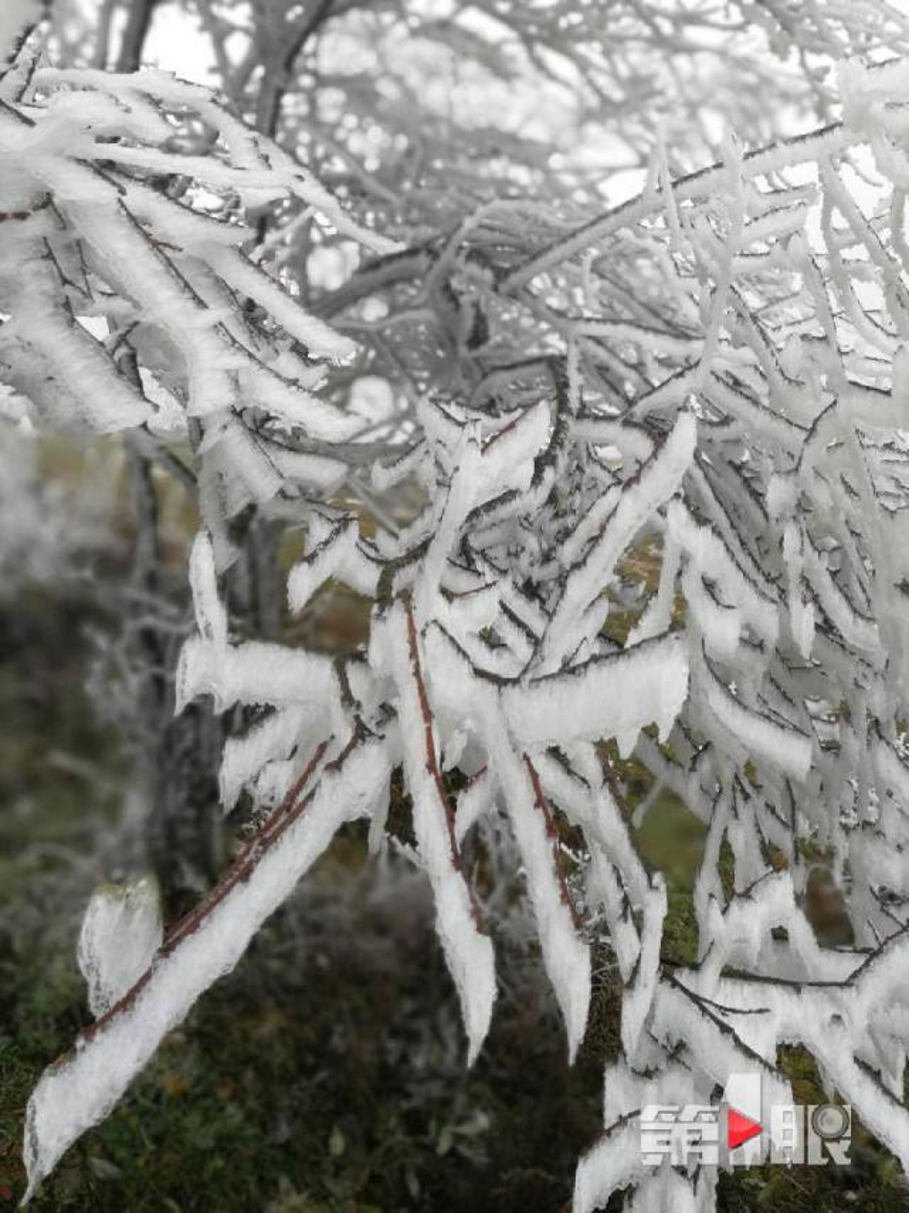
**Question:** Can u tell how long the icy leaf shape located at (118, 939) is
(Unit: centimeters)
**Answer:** Looks like 4.4 centimeters.

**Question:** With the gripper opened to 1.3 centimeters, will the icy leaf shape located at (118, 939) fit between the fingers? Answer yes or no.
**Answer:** No

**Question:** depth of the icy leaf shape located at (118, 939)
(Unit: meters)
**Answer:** Maybe 0.493 meters.

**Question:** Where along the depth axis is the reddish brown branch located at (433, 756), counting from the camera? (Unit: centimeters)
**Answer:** 47.0 centimeters or so.

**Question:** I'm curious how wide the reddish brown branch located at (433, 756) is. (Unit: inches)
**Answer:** About 0.1 inches.

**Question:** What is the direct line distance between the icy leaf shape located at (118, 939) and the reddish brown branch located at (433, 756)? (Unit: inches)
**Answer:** Estimated: 4.4 inches.

